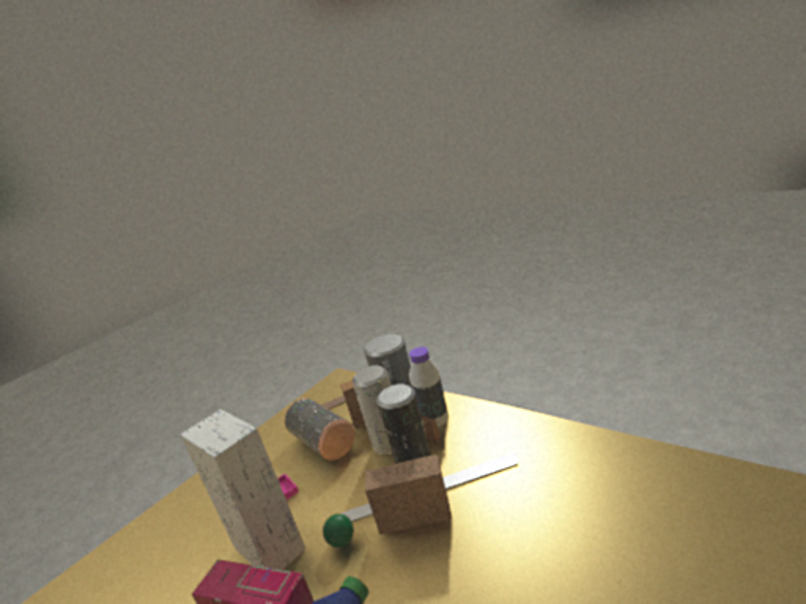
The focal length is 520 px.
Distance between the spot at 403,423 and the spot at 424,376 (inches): 5
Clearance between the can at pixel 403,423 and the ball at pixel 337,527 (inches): 4
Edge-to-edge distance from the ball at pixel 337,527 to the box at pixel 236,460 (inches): 1
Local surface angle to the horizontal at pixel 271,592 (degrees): 0
